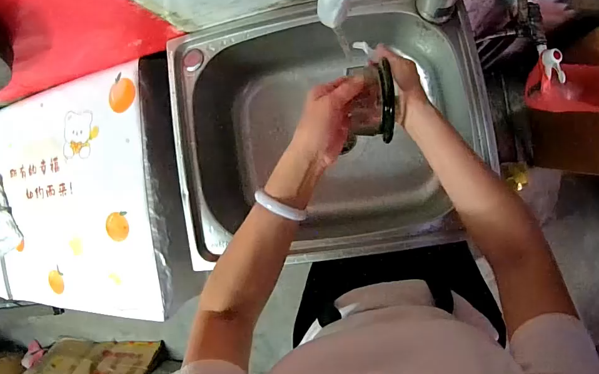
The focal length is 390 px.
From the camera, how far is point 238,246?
0.416 m

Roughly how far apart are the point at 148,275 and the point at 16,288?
43.5 cm

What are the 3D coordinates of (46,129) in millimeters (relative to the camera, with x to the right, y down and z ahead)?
(-544, -116, 688)

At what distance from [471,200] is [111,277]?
2.085 feet

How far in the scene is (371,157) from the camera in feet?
2.397

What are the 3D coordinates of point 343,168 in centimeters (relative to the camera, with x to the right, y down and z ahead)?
(8.5, -3.6, 74.1)

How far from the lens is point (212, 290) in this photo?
0.403 m

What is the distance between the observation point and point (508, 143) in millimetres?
1182

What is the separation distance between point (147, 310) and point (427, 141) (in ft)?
1.852

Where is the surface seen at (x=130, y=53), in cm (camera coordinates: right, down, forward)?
(-30.1, -23.5, 60.5)

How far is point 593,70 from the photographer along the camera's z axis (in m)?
0.651

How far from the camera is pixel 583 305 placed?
113.8 centimetres

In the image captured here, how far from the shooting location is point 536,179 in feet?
3.790

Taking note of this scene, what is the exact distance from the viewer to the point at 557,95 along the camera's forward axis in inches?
25.84

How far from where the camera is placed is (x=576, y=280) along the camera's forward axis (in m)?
1.137
